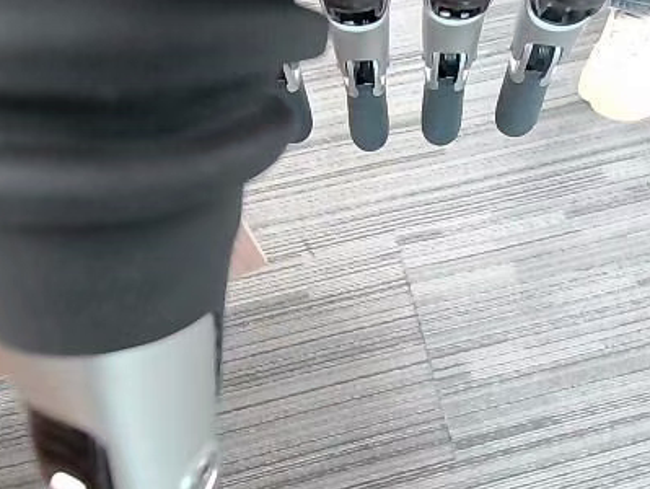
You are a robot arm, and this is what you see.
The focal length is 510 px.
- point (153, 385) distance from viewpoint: 6.7 cm.
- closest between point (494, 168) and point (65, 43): Point (65, 43).
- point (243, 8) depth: 5.3 cm.
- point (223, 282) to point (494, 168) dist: 65.8 cm.
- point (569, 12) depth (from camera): 12.6 cm.
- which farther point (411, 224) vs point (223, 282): Point (411, 224).
